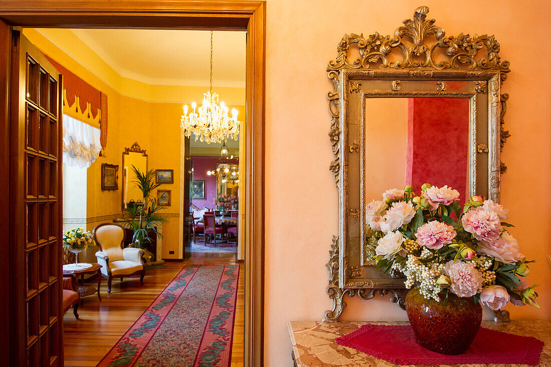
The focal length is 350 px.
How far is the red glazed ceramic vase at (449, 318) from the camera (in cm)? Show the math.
Opposite edges: (406, 310), (482, 310)
Actual span ≈ 28.1 cm
Span in pixels = 482 − 406 = 76 px
Distance from the camera = focal length × actual span ÷ span in pixels = 350 × 28.1 ÷ 76 = 129.4 cm
